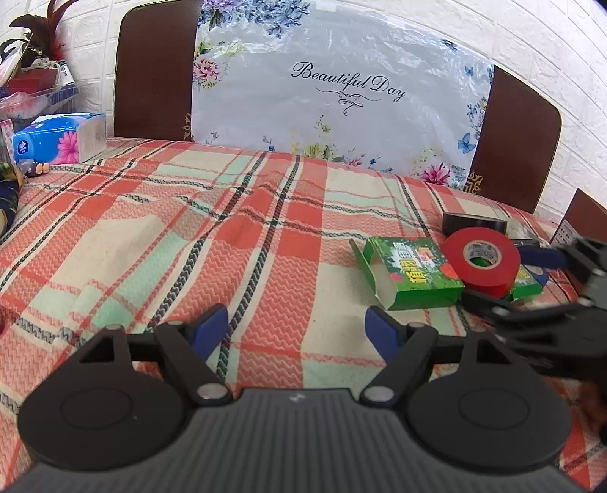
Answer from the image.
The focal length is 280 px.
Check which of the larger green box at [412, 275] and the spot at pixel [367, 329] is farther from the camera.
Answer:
larger green box at [412, 275]
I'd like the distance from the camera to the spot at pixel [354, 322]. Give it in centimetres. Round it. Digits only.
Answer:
16
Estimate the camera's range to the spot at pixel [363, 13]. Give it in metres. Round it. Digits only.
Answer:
0.30
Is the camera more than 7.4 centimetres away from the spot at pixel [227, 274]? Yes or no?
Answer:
Yes.
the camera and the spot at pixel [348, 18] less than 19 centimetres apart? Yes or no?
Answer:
No.
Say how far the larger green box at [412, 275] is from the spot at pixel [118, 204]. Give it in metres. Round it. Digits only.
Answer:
0.24
